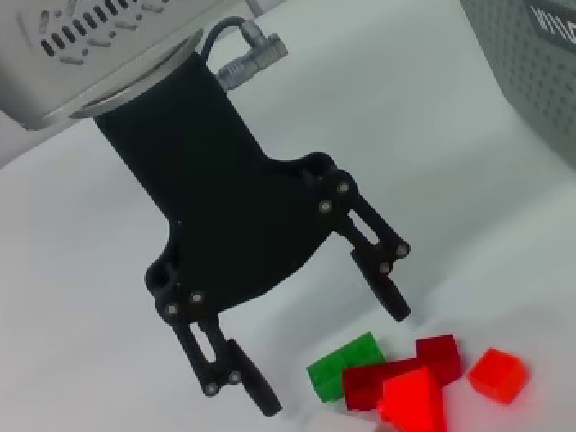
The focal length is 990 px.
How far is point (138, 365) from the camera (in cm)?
49.5
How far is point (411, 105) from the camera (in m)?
0.575
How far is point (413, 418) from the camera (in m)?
0.369
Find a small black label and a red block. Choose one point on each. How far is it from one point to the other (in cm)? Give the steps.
Small black label: at (565, 27), depth ≈ 35.5 cm
Red block: at (499, 373), depth ≈ 37.0 cm
Gap across the image ≈ 12.9 cm
Depth gap = 37.0 − 35.5 = 1.5 cm
Straight-line distance = √(gap across the image² + depth gap²) = √(12.9² + 1.5²) = 13.0 cm
